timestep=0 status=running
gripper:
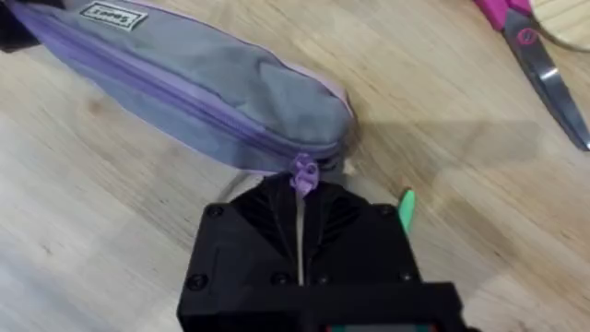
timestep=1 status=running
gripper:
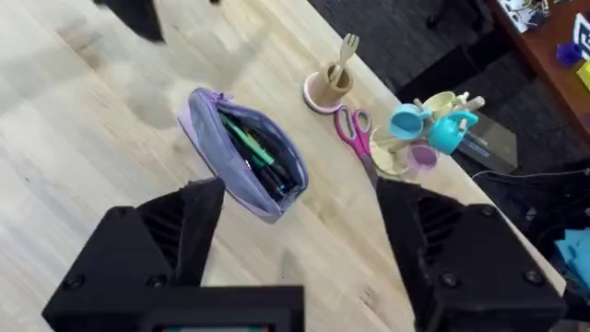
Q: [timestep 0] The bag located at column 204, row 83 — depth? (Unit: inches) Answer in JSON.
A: {"result_in": 6.7}
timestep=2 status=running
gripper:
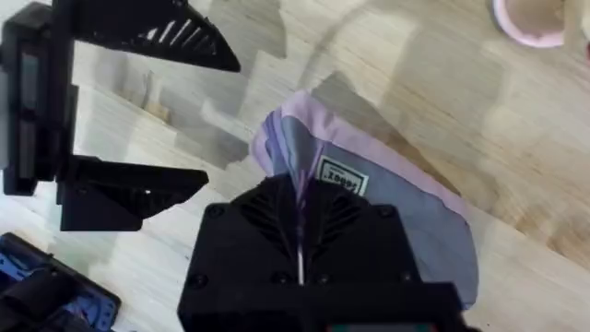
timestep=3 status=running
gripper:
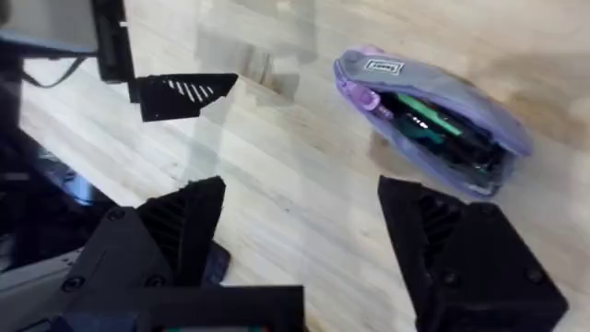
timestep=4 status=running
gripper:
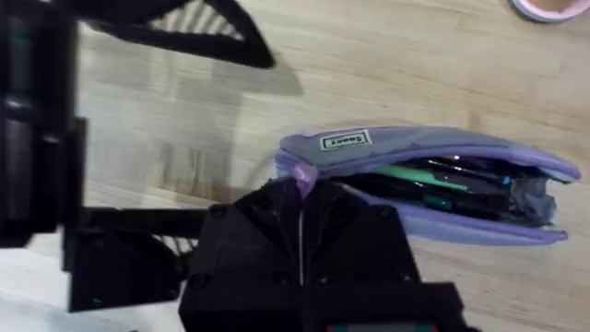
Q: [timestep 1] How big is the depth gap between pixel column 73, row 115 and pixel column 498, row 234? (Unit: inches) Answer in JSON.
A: {"result_in": 13.3}
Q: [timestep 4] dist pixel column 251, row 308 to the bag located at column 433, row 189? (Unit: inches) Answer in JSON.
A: {"result_in": 8.2}
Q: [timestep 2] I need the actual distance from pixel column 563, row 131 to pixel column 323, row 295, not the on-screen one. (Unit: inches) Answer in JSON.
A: {"result_in": 11.5}
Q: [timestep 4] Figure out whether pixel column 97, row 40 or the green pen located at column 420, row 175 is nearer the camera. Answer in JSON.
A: {"result": "green pen located at column 420, row 175"}
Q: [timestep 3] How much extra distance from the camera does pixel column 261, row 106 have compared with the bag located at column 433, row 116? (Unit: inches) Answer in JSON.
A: {"result_in": 5.5}
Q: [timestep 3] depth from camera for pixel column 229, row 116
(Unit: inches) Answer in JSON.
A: {"result_in": 21.0}
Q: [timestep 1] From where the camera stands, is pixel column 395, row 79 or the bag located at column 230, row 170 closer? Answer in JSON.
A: {"result": "bag located at column 230, row 170"}
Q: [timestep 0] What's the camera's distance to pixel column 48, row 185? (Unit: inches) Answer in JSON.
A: {"result_in": 11.1}
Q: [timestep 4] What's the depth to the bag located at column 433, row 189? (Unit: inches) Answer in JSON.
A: {"result_in": 10.6}
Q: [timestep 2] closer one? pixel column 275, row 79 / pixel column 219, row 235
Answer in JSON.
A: {"result": "pixel column 219, row 235"}
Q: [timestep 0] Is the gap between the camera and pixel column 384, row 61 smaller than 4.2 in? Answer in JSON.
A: {"result": false}
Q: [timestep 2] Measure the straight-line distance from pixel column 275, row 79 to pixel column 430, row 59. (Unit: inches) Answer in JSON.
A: {"result_in": 5.7}
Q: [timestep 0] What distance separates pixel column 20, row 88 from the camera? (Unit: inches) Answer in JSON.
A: {"result_in": 11.0}
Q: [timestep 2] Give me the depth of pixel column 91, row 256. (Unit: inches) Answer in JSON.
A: {"result_in": 18.7}
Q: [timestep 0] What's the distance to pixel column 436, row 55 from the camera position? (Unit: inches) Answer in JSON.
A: {"result_in": 9.8}
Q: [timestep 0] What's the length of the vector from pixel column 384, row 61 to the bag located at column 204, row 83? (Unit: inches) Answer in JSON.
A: {"result_in": 5.6}
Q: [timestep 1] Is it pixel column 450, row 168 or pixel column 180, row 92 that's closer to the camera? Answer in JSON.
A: {"result": "pixel column 180, row 92"}
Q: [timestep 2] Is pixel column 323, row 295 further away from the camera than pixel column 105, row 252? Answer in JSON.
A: {"result": false}
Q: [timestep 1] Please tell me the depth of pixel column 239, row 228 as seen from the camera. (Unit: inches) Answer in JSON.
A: {"result_in": 19.8}
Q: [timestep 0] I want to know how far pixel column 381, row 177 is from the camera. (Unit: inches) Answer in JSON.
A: {"result_in": 10.1}
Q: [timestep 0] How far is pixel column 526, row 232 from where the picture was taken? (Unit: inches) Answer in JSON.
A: {"result_in": 9.9}
